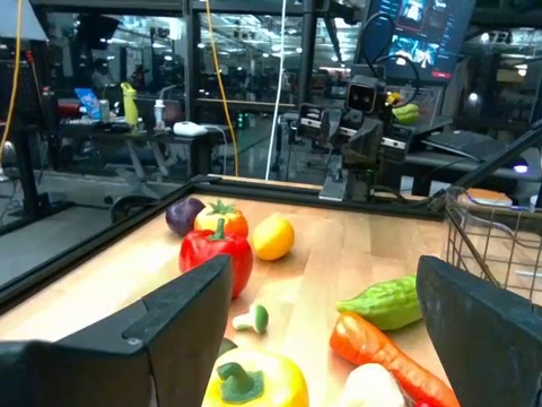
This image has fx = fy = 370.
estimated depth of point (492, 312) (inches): 2.7
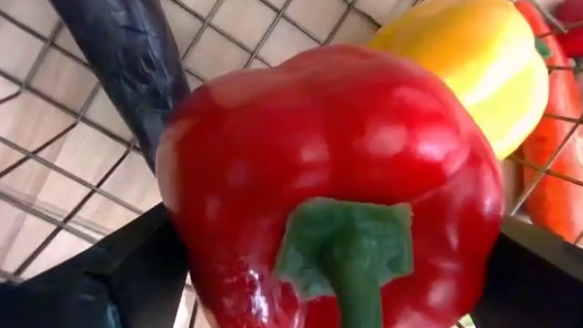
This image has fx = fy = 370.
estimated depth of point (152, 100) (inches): 6.6
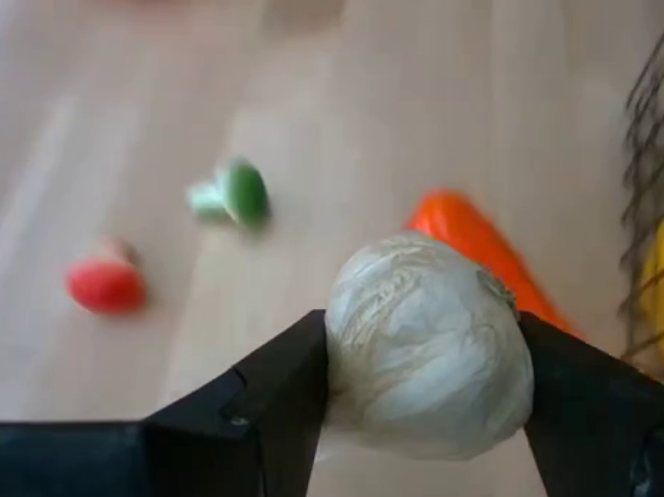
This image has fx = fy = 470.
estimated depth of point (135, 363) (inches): 7.8
